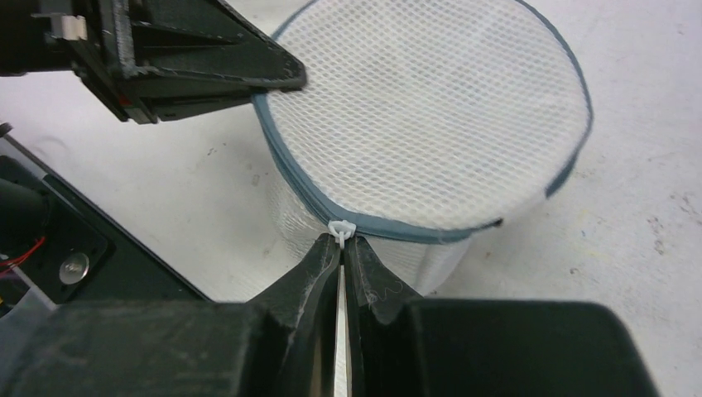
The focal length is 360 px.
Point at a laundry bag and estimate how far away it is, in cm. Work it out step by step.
Position in the image: (427, 136)
Opposite edges: (269, 146), (581, 146)
Span in pixels = 581 - 269 = 312 px
Actual span: about 13.7 cm
Distance from the camera = focal length * actual span / span in pixels = 360 * 13.7 / 312 = 15.8 cm
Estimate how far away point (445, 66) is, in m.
0.176
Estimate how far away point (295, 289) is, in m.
0.087
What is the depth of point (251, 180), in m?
0.341
